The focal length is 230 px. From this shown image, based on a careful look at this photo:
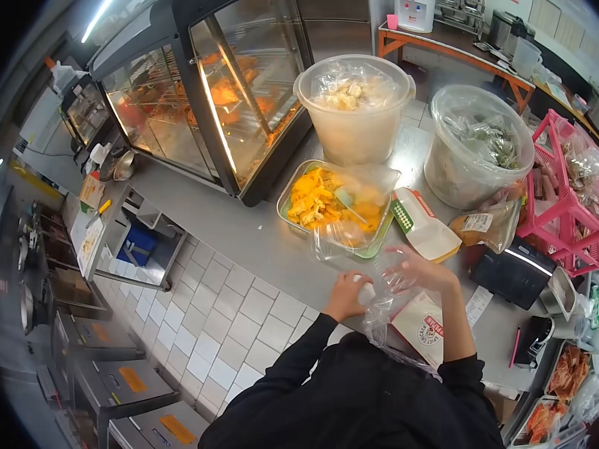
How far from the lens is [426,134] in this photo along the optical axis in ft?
2.16

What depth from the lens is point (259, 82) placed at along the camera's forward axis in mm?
515

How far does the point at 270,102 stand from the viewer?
58.9cm

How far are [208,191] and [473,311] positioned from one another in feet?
3.10

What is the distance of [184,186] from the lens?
0.86m

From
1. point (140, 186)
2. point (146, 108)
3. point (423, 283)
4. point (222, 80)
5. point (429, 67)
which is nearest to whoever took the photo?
point (423, 283)

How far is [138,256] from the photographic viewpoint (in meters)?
1.38

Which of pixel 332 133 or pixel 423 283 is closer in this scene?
pixel 423 283

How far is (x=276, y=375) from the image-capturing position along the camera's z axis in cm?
39.3

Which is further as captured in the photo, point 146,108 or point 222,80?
point 146,108

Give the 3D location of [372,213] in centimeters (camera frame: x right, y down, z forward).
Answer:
(19.4, -3.2, 59.6)

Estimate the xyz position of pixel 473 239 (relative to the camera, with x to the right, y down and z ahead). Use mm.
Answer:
(415, 33, 436)

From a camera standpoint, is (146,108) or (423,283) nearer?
(423,283)

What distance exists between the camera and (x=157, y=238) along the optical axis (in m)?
1.49

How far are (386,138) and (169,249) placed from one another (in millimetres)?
1571

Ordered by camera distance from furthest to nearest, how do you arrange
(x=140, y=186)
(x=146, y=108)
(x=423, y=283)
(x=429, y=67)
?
(x=429, y=67) > (x=140, y=186) > (x=146, y=108) > (x=423, y=283)

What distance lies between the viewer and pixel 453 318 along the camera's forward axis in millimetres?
316

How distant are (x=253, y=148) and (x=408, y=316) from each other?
58.8 centimetres

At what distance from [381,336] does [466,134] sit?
528 millimetres

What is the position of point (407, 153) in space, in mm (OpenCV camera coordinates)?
(341, -232, 658)

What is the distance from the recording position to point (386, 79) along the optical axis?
50.9cm

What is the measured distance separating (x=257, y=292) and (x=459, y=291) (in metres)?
1.27

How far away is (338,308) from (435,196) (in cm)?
43.9
